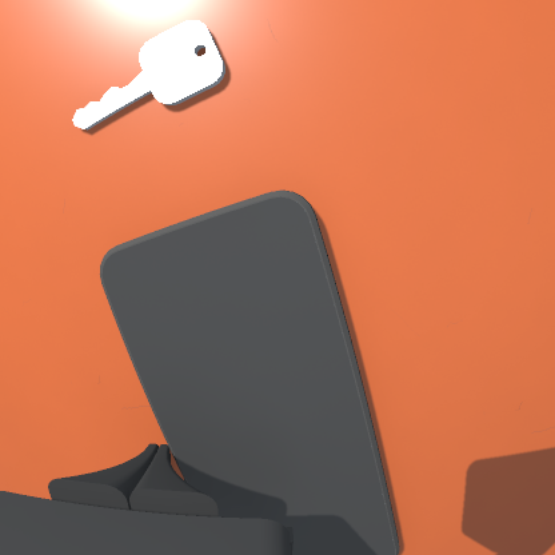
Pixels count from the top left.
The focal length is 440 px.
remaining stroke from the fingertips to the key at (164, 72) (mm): 7
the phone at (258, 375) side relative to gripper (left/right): right
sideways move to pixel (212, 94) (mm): right 25
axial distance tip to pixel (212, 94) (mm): 8
